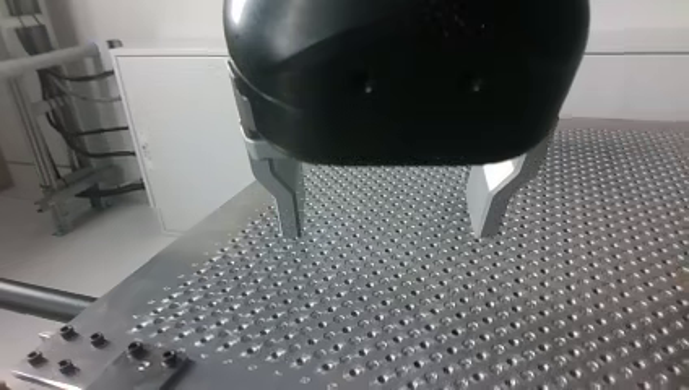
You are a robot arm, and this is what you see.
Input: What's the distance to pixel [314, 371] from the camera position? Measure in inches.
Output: 13.4 in.
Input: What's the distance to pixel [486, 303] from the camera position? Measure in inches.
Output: 15.6 in.
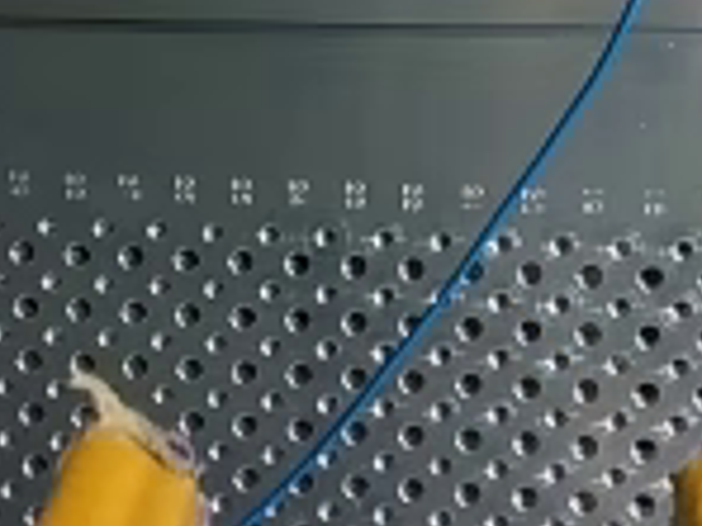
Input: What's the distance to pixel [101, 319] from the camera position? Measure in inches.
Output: 20.0 in.
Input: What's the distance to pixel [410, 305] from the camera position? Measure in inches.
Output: 19.0 in.
